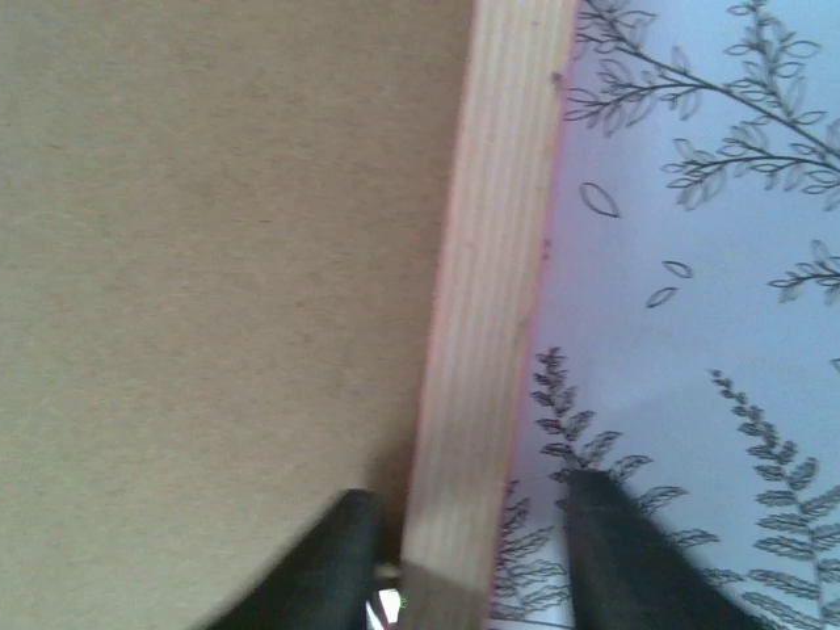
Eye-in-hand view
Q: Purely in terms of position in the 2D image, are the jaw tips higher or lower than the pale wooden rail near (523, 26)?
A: Lower.
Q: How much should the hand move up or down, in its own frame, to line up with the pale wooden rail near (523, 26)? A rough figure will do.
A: Up 3 inches.
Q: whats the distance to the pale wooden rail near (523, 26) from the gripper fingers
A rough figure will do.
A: 3 inches.
